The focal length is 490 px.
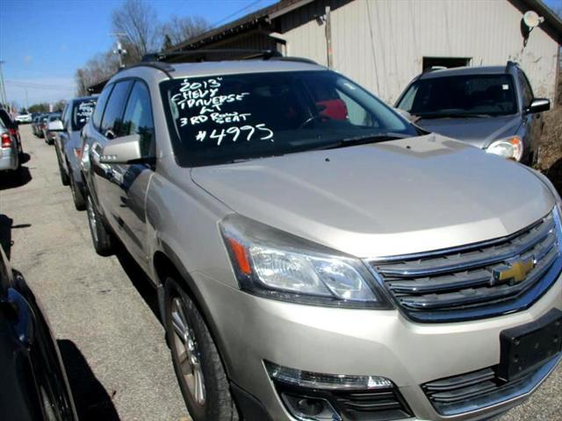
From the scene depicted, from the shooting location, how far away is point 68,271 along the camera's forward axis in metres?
5.22

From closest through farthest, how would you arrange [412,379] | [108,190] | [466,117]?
1. [412,379]
2. [108,190]
3. [466,117]

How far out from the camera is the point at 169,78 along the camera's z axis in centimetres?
317

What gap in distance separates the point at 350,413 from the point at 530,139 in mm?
5162

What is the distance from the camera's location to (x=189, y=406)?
8.47 feet

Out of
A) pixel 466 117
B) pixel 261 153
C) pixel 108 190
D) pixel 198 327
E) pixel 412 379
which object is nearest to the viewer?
pixel 412 379

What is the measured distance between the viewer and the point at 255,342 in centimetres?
183

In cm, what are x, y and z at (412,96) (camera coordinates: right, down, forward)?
(191, -165, 712)

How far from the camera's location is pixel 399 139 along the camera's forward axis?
9.95 ft

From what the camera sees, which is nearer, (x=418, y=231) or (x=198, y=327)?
(x=418, y=231)

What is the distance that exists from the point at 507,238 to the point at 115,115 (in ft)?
11.0

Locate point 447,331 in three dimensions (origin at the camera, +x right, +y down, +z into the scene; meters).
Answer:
(0.60, 0.44, 1.78)

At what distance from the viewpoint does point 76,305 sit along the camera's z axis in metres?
4.31

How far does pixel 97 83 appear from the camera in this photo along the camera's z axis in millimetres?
28438

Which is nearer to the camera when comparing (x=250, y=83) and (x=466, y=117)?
(x=250, y=83)

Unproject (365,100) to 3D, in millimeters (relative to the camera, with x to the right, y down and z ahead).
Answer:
(623, -810, 3602)

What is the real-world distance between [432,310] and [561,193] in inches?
202

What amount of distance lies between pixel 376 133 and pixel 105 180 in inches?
90.8

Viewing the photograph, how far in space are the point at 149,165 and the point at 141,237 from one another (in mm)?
492

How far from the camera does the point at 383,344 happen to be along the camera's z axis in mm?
1733

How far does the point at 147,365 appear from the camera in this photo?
327 cm

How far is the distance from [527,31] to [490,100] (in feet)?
35.9

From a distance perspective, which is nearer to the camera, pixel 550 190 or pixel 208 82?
pixel 550 190
